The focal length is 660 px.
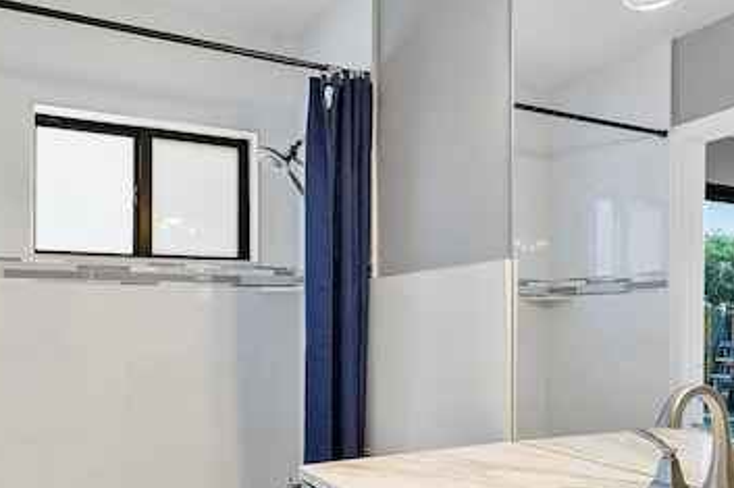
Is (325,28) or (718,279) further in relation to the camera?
(325,28)

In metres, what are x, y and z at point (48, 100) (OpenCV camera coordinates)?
(-1.22, -0.54, 2.60)

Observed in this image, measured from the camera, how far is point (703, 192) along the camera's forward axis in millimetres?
1242

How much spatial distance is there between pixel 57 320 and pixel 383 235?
1.31m

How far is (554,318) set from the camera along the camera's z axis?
1573mm

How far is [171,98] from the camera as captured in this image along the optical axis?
281cm

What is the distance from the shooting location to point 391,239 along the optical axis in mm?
2267

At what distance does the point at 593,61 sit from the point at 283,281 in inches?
69.1

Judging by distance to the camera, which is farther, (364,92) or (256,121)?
(256,121)

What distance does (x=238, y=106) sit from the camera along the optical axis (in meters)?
2.93

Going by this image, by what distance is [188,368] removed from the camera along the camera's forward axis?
8.94 feet

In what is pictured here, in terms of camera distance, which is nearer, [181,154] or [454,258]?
[454,258]

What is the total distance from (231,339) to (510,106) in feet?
5.32

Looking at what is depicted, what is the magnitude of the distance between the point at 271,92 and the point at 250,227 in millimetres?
603

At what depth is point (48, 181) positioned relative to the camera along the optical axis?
2.74 meters

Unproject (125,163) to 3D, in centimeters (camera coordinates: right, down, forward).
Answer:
(-103, -34, 287)

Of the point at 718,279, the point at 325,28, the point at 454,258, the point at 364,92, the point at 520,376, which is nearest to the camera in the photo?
the point at 718,279

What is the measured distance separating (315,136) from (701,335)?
4.90 ft

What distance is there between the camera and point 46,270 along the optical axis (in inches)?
100

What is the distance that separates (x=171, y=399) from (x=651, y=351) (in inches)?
78.5

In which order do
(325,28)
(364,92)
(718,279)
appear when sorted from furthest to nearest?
(325,28) → (364,92) → (718,279)

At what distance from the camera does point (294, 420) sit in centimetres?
290

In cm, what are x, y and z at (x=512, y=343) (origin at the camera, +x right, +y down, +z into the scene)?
(37, 26, 167)
